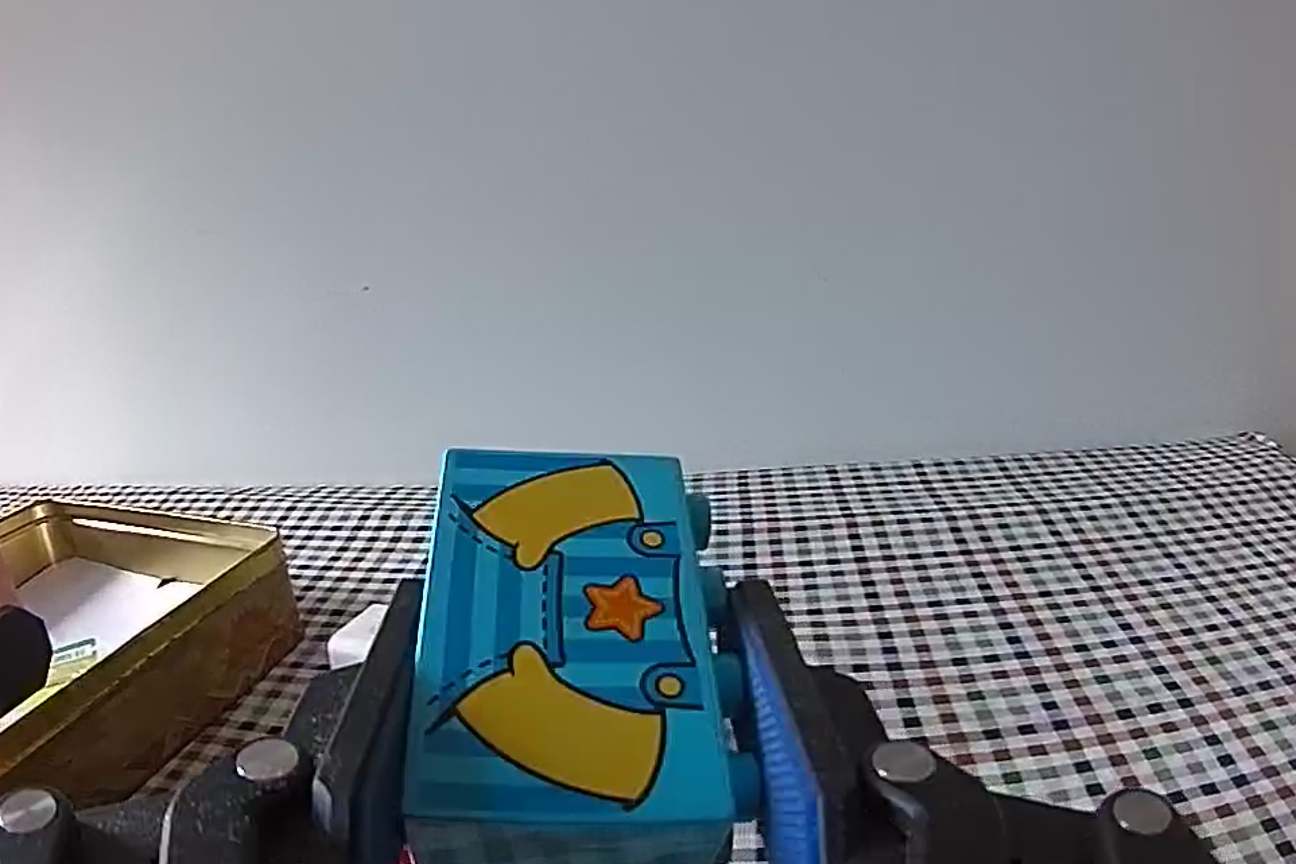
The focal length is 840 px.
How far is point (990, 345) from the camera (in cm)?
47.6
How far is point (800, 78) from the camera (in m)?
0.458
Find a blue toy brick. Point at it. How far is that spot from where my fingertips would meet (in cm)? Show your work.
Where the fingertips would meet: at (587, 624), depth ≈ 12.9 cm
Blue toy brick: at (565, 746), depth ≈ 7.7 cm
Forward = object depth - fingertip depth = 7.7 - 12.9 = -5.2 cm
Right of the fingertips ≈ -0.3 cm
Down from the fingertips ≈ -0.2 cm
Straight-line distance = √(forward² + right² + down²) = √((-5.2)² + (-0.3)² + (-0.2)²) = 5.2 cm
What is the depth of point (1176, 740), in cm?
21.0
